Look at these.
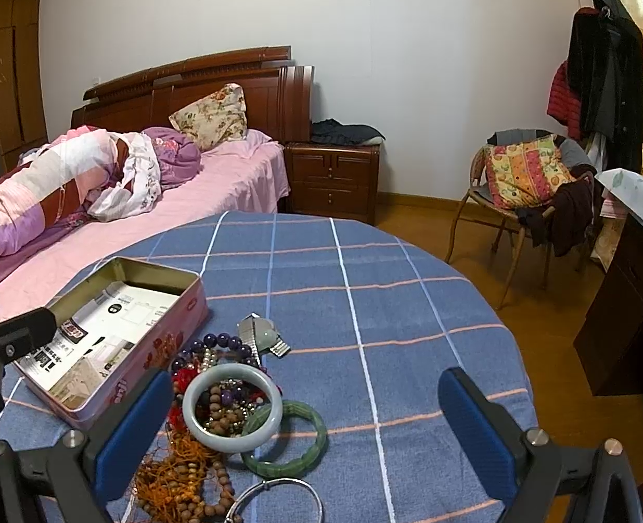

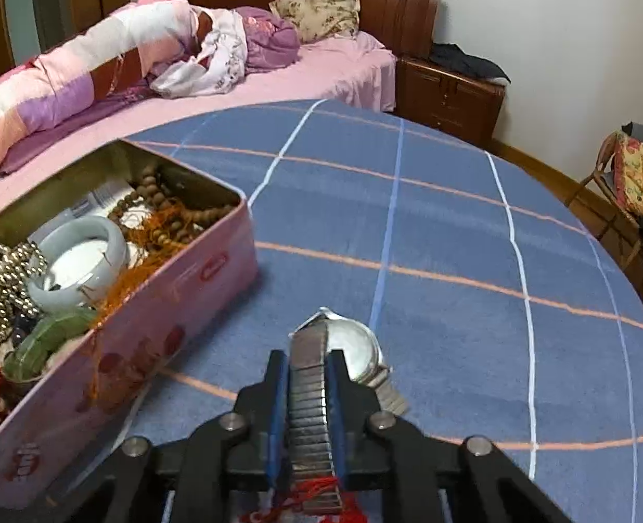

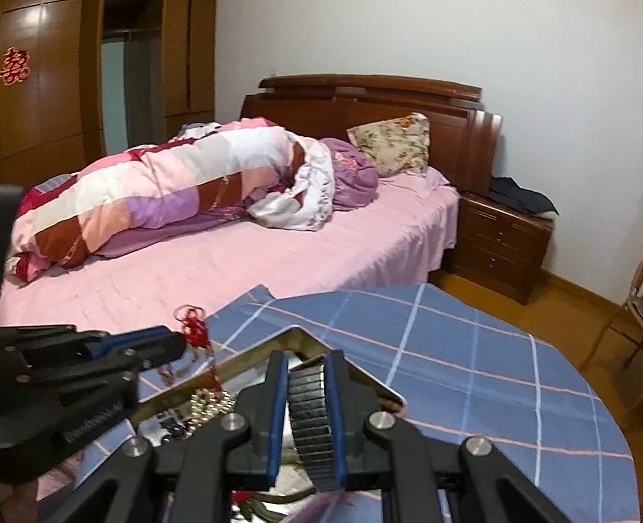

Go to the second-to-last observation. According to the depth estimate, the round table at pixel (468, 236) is 0.19 m from the camera.
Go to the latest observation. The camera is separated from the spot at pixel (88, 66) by 1.58 m.
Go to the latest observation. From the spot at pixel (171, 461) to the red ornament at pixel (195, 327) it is 0.13 m.
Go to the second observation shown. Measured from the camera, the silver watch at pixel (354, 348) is 0.13 m away.
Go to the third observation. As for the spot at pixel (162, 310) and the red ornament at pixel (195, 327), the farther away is the spot at pixel (162, 310).
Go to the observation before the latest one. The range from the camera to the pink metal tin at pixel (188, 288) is 0.12 m.
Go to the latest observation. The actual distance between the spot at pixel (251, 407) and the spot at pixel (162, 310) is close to 0.61 m.
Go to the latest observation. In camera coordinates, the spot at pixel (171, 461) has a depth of 0.06 m.
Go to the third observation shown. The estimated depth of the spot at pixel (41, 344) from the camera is 0.12 m.
